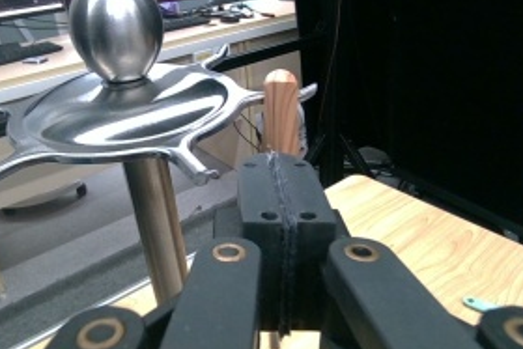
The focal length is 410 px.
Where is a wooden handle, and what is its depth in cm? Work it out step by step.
Position in the image: (281, 86)
Edges: (264, 111), (297, 111)
Span in the image = 297 - 264 = 33 px
Actual span ≈ 1.2 cm
Depth = focal length * actual span / span in the image = 410 * 1.2 / 33 = 14.9 cm
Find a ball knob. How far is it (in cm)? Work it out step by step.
Position in the image: (114, 15)
Edges: (70, 28), (161, 28)
Span in the image = 161 - 70 = 91 px
Actual span ≈ 3.0 cm
Depth = focal length * actual span / span in the image = 410 * 3.0 / 91 = 13.5 cm
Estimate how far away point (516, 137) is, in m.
1.277
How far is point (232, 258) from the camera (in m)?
0.070
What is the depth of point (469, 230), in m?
0.644
